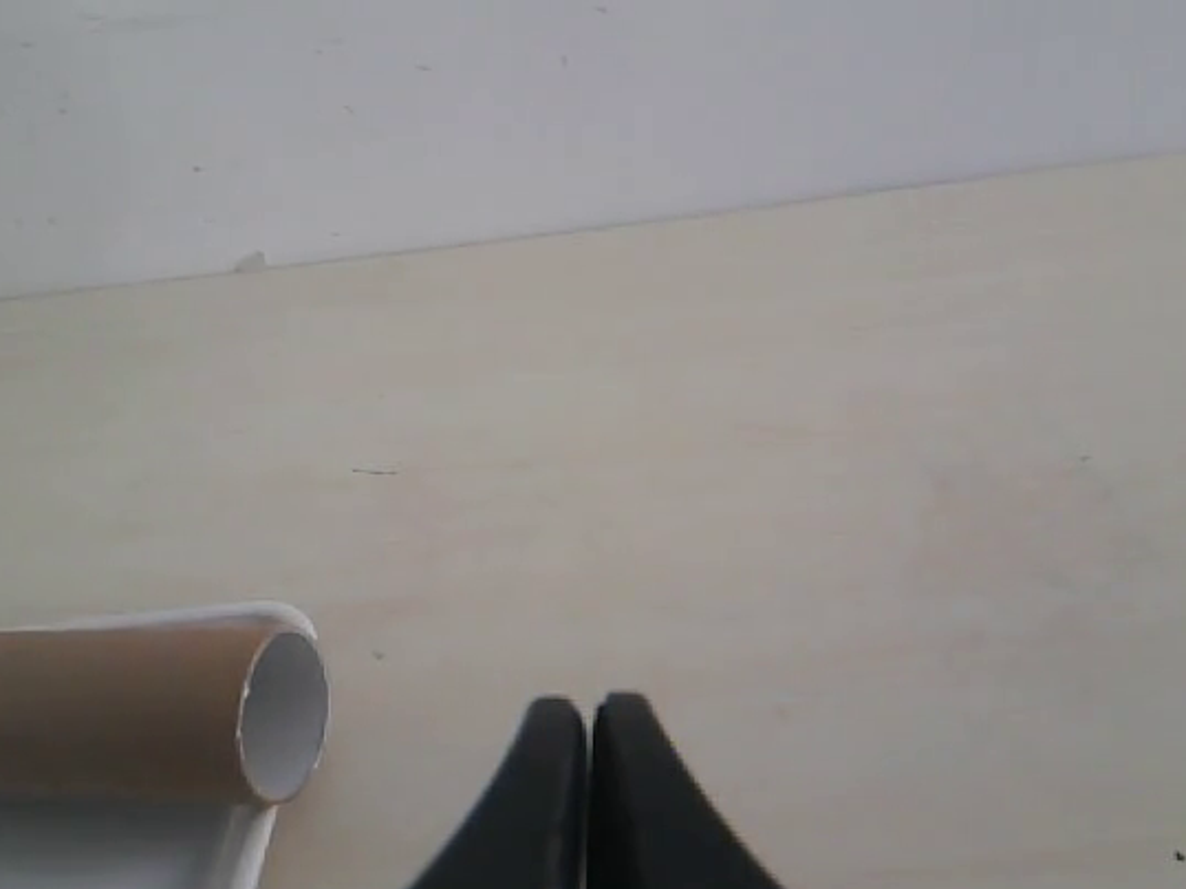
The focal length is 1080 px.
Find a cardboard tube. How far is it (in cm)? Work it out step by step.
Position in the image: (162, 715)
Edge pixels: (111, 629), (111, 797)
Size in the image = 797 - 629 = 168 px
Real size ≈ 4.7 cm
Depth = focal length · real size / size in the image = 1080 · 4.7 / 168 = 30.2 cm
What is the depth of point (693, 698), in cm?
35.0
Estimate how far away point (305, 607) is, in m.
0.410
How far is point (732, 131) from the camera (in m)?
0.620
